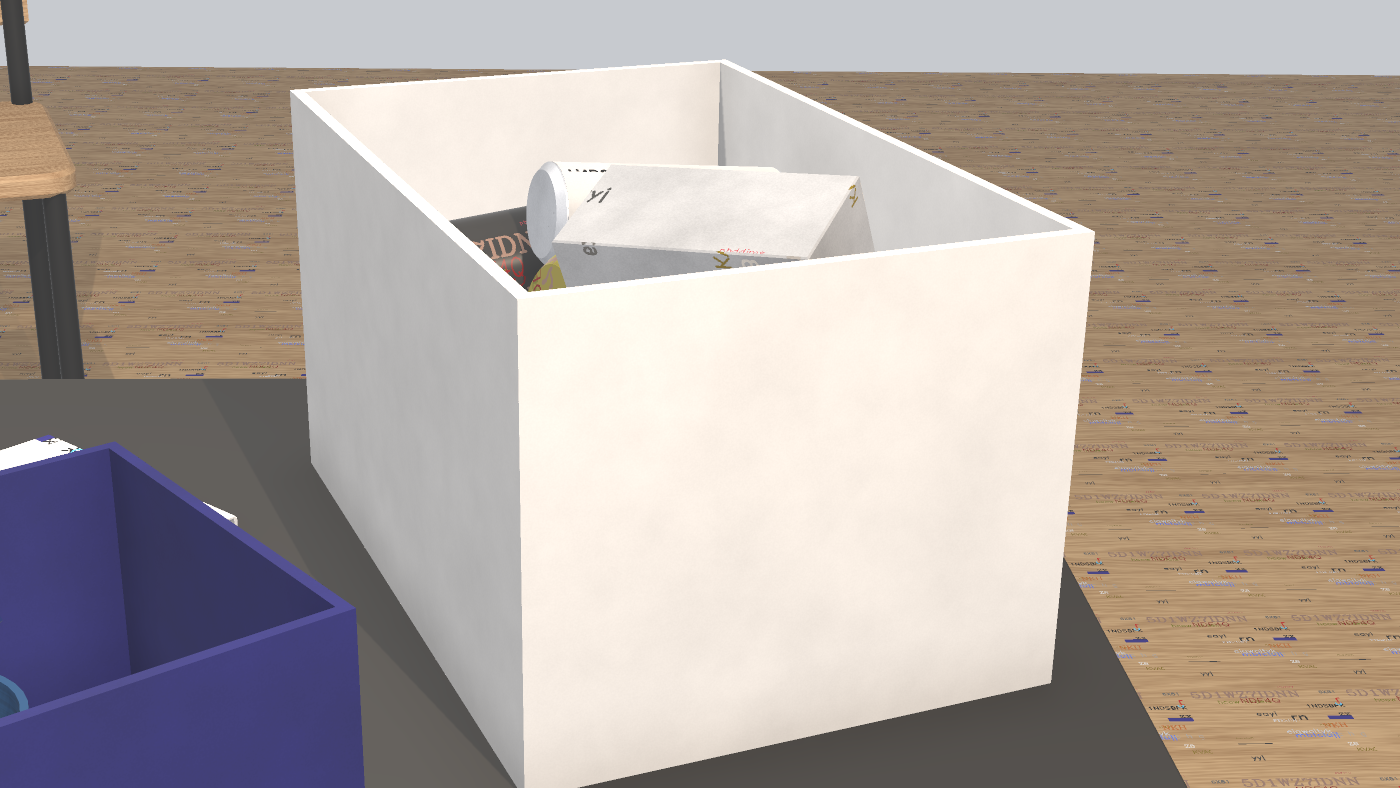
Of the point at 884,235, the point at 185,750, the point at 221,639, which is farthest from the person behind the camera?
the point at 884,235

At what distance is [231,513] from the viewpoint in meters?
1.066

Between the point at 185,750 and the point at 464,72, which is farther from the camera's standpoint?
the point at 464,72

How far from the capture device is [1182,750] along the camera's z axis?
2028 mm

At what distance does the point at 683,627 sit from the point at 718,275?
0.154 metres

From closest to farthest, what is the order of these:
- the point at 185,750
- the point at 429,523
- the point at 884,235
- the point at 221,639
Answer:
1. the point at 185,750
2. the point at 221,639
3. the point at 429,523
4. the point at 884,235

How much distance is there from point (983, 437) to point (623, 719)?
0.197 metres

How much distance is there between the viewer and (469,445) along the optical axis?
818mm

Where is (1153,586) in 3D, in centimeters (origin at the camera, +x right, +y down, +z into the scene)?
(55.6, 23.6, 238.0)

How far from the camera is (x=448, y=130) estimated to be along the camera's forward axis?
1.091 meters

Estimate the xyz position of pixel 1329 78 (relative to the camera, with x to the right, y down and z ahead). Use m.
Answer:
(1.692, -0.848, 5.222)

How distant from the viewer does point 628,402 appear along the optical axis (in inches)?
30.15

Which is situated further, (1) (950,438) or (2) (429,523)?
(2) (429,523)

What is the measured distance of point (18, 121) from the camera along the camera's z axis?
8.391 ft

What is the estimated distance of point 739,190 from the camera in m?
0.845

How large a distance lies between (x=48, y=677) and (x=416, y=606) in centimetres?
17.4

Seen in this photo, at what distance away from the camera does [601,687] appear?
2.649 feet

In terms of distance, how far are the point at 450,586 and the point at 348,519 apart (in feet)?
0.654

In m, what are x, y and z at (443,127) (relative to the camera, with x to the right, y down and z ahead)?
(-0.144, -0.149, 1.089)

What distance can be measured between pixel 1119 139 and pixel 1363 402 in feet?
5.470

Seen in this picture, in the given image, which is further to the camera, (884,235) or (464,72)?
(464,72)

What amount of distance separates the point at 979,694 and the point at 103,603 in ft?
1.306

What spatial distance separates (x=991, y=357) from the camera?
0.831 m
